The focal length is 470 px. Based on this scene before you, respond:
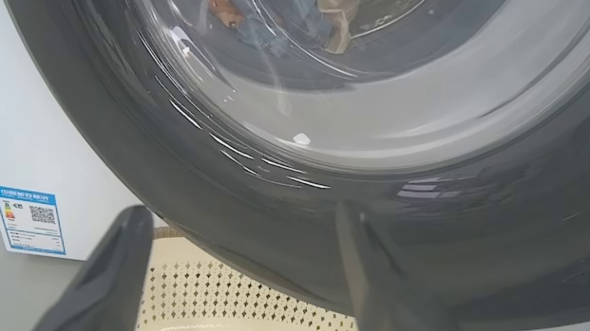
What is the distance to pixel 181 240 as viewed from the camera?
1.506 ft

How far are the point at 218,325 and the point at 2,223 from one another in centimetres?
26.7

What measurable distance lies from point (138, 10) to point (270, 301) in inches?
13.78

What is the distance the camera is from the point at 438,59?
39.4 centimetres

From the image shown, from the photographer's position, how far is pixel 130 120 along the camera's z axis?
1.168 feet

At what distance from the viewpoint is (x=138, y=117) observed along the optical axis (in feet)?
1.171

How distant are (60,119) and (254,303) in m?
0.292

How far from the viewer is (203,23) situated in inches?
14.87

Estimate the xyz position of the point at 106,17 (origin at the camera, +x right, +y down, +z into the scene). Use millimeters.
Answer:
(-136, -107, 319)

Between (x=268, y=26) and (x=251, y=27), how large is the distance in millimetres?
16

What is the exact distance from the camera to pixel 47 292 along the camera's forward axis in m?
0.517

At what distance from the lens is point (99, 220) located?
489 mm

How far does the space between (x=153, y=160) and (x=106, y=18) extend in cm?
11.3

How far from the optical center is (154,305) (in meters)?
0.507

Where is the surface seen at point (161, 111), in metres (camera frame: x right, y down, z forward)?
(-0.105, -0.042, 0.357)

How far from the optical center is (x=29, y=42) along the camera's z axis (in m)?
0.318

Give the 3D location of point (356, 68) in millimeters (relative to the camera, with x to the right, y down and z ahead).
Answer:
(55, -85, 410)
